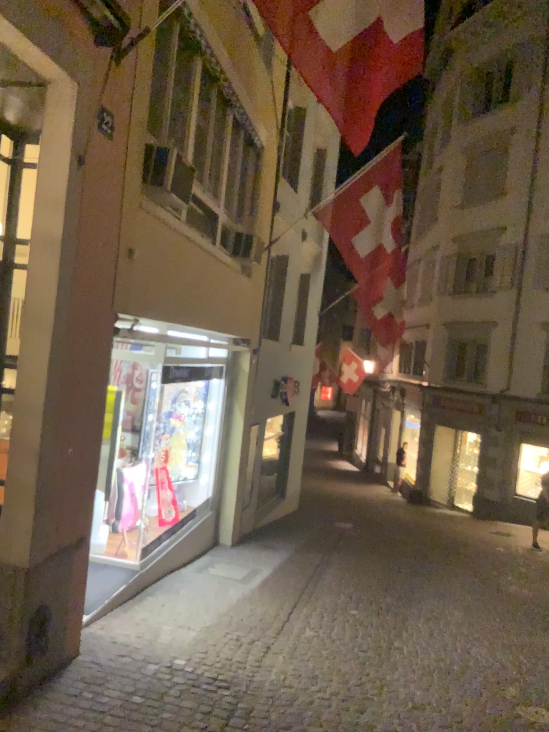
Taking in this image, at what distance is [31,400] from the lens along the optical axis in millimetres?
3564

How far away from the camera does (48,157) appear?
3.55 metres

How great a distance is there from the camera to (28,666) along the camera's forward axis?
3.63m

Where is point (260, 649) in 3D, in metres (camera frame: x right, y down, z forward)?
(-0.10, 2.21, 4.65)

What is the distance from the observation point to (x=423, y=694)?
4176mm

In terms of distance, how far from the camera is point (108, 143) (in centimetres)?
386

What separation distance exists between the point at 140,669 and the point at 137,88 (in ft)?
12.7

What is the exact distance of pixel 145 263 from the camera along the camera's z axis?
15.5ft

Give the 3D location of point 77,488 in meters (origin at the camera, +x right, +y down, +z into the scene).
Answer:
(-1.25, 0.83, 3.91)

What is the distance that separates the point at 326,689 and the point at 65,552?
1951 mm

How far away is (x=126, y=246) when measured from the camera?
4.48m

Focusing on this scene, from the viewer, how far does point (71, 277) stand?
361 centimetres

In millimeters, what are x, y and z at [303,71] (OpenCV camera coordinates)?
(176, -1699, 3639)

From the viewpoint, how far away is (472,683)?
443 centimetres

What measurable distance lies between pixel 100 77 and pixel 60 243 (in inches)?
41.1
